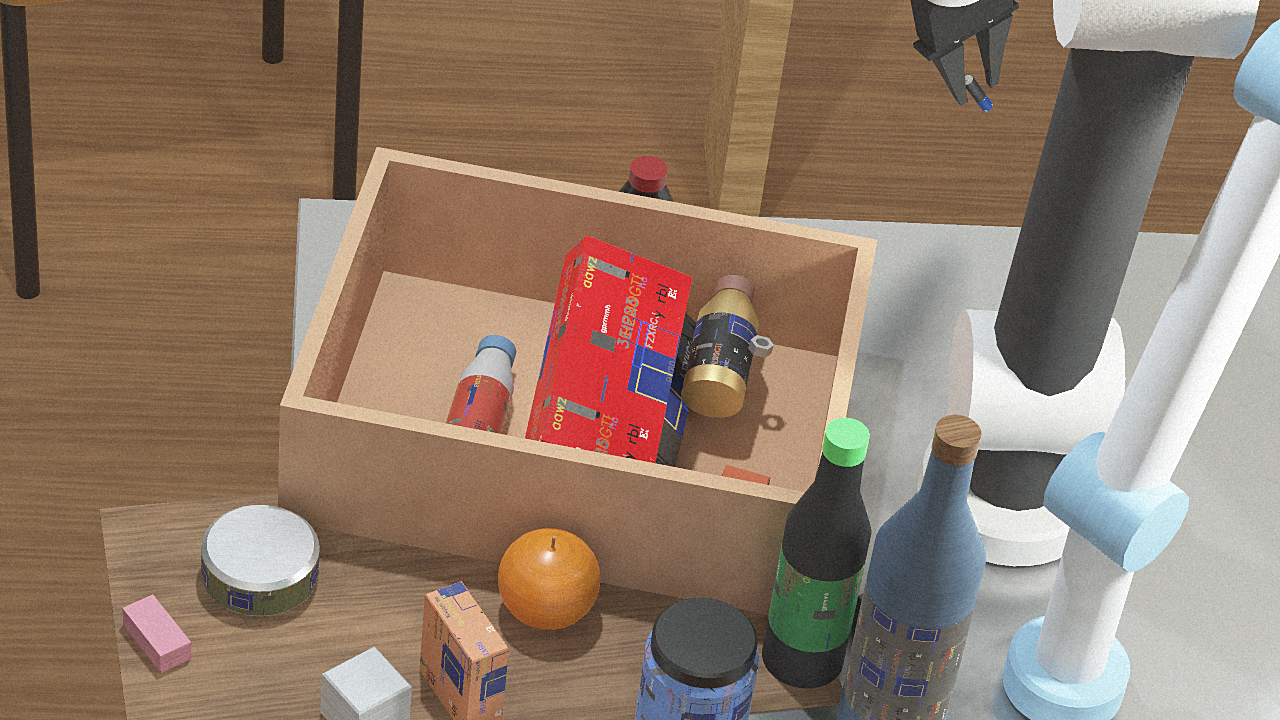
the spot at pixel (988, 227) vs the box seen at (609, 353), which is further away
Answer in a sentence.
The spot at pixel (988, 227), it's more distant.
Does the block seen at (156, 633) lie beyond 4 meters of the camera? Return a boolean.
false
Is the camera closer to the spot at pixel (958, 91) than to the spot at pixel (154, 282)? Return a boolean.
true
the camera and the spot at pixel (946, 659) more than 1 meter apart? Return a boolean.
true
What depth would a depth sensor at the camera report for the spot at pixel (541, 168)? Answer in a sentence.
The spot at pixel (541, 168) sits about 3.90 meters away.
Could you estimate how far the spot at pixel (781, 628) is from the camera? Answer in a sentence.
It's about 2.19 meters away.
